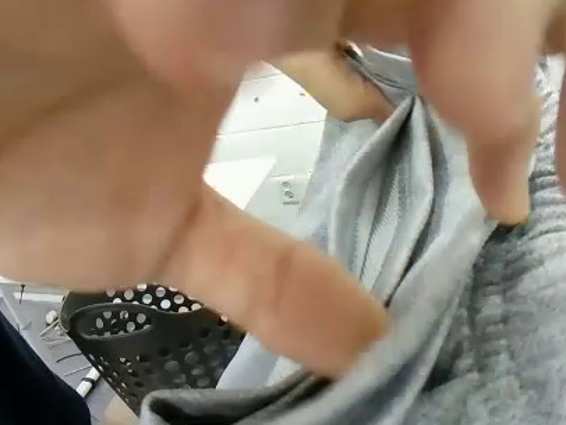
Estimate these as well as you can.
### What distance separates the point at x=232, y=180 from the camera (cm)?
Approx. 128.9 cm

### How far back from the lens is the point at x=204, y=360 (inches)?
Approx. 20.0 in

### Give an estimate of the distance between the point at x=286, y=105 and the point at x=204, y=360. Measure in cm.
Approx. 130.5 cm

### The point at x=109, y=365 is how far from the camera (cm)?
Approx. 48.8 cm

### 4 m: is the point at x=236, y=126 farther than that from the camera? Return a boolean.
False

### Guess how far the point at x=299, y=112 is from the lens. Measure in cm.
Approx. 169.7 cm

